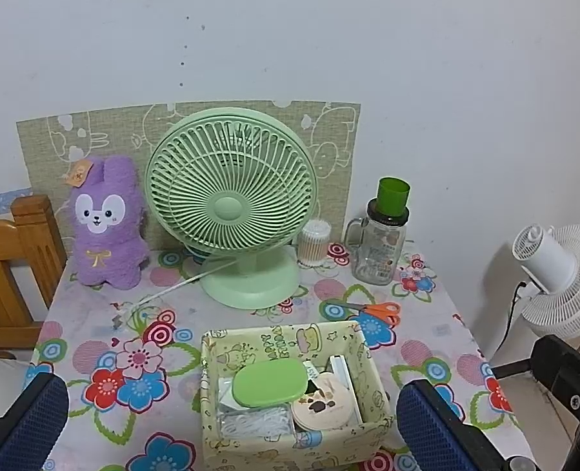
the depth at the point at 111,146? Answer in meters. 0.613 m from the camera.
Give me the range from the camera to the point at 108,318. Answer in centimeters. The camera is 57.8 cm from the point at 108,318.
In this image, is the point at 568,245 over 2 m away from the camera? no
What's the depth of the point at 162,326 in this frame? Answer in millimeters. Its depth is about 579 mm.
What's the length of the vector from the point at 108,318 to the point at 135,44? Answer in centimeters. They're about 44.2 cm apart.
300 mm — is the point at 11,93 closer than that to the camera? no
